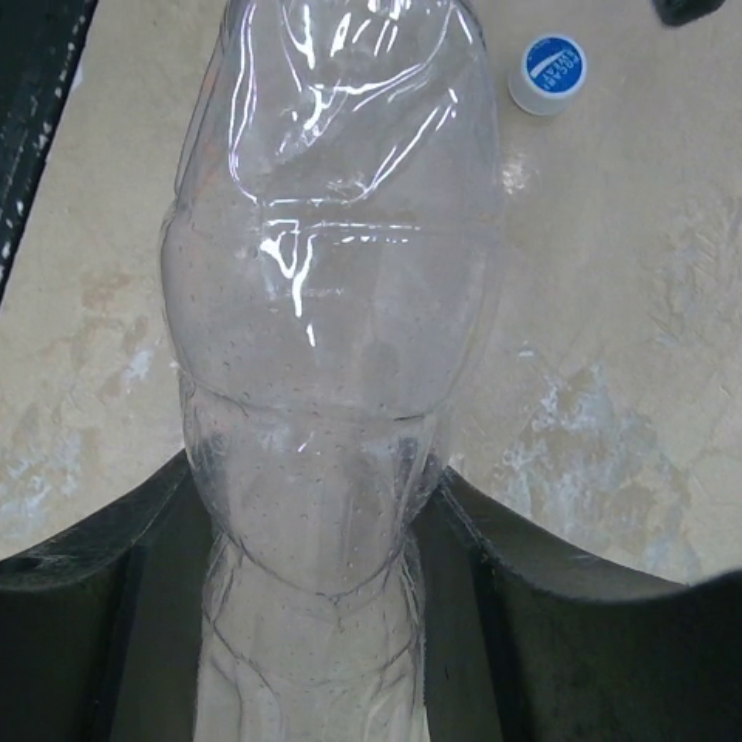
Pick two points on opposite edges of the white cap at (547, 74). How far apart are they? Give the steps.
Physical size ≈ 2.8 cm
Edges: (522, 57), (576, 93)
Size in pixels = √((576 - 522)² + (93 - 57)²) = 65 px
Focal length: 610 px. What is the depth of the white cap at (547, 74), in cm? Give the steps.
Distance = focal length × physical size / size in pixels = 610 × 2.8 / 65 = 26.3 cm
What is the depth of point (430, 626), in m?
0.107
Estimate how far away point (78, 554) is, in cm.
7.9
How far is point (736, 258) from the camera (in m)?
0.263
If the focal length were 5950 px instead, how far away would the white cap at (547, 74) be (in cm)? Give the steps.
Distance = focal length × physical size / size in pixels = 5950 × 2.8 / 65 = 256.3 cm
